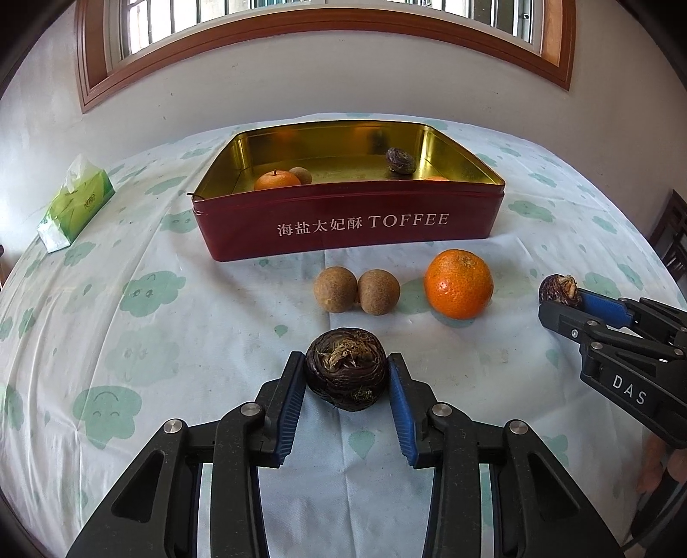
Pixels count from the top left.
Prompt: Find the true width of the small brown fruit at (335, 287). Measure in millimeters. Roughly is fine. Answer in a sentence.
Response: The real-world width of the small brown fruit at (335, 287) is close to 24 millimetres.

Prompt: Where along the depth axis is the small brown fruit at (335, 287), counting from the camera in millimeters? Roughly is fine. Answer in a sentence.
Response: The depth of the small brown fruit at (335, 287) is 139 millimetres.

